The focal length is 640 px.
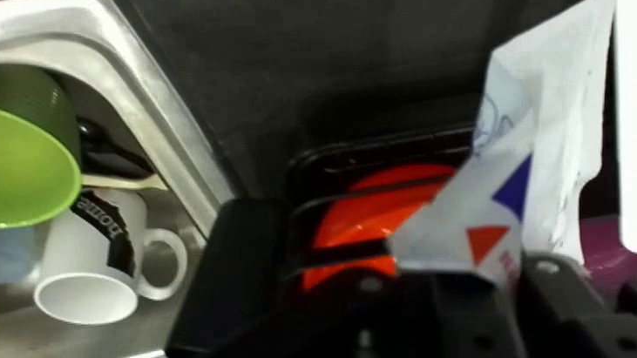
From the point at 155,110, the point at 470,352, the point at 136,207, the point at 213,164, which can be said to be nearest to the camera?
the point at 470,352

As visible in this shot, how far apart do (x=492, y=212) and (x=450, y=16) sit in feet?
0.79

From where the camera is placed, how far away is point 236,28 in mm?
341

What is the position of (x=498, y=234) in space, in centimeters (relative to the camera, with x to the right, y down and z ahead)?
(3.6, 1.1, 12.6)

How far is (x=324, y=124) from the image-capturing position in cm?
40.3

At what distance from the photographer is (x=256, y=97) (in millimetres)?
380

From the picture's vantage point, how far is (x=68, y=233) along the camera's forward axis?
59.7 cm

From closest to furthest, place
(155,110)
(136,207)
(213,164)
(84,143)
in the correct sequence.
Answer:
(155,110) < (213,164) < (84,143) < (136,207)

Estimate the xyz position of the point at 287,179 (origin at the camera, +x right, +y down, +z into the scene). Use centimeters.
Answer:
(-1.8, 0.0, 37.5)

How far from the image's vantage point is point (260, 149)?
16.42 inches

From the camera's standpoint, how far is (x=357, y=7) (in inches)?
13.30

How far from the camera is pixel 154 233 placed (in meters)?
0.63

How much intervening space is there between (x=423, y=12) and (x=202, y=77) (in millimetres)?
129

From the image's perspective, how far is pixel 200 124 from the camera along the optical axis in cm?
39.5

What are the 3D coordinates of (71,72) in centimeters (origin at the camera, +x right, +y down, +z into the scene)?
(-13.0, -5.6, 34.5)

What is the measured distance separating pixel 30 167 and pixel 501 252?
1.491 feet

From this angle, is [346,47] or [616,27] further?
[346,47]

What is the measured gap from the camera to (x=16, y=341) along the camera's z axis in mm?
670

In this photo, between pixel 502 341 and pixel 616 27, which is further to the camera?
pixel 616 27

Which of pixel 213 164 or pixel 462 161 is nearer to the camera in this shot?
pixel 462 161

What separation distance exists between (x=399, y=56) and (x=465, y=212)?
9.81 inches

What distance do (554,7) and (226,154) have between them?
218mm

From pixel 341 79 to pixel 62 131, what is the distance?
0.21 m
